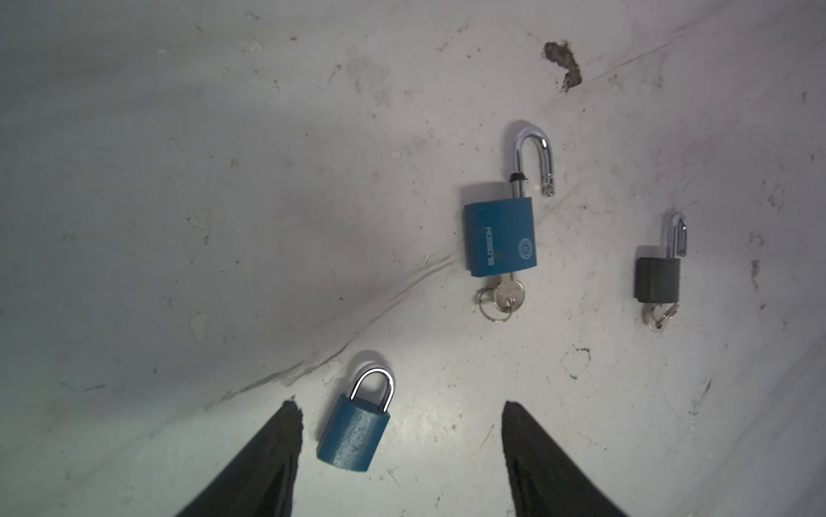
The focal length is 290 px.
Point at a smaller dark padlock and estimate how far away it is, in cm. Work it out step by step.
Pixel: (658, 272)
Edge pixels: (636, 266), (679, 273)
Span in pixels = sqrt((679 - 636)**2 + (273 - 266)**2) = 44 px
Actual span ~ 3.0 cm
Depth = focal length * actual span / span in pixels = 290 * 3.0 / 44 = 19.8 cm
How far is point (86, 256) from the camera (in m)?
0.102
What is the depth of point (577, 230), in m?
0.180
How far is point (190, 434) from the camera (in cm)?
11.4
